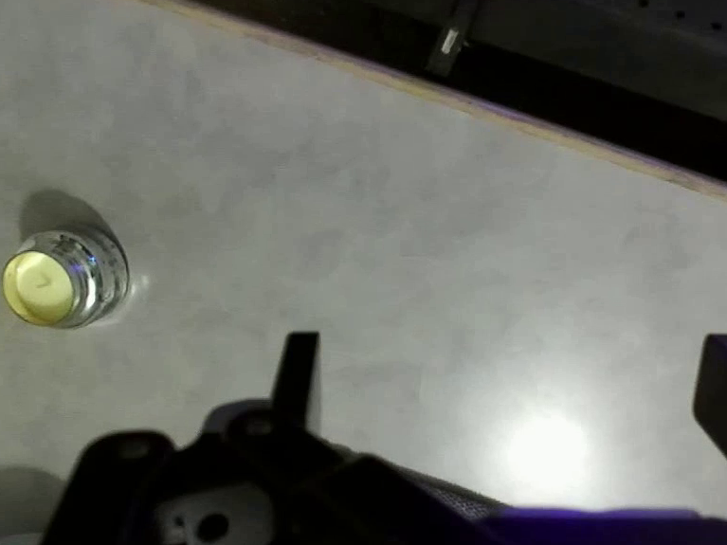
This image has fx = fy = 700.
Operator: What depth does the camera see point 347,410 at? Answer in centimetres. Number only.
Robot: 55.6
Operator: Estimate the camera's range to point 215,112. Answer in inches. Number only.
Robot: 20.5
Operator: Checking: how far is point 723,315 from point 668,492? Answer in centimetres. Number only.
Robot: 14.5
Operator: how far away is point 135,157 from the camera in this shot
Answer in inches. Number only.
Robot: 21.3
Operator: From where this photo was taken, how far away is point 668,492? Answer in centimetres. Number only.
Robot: 52.2
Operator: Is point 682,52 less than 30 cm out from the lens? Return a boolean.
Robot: false
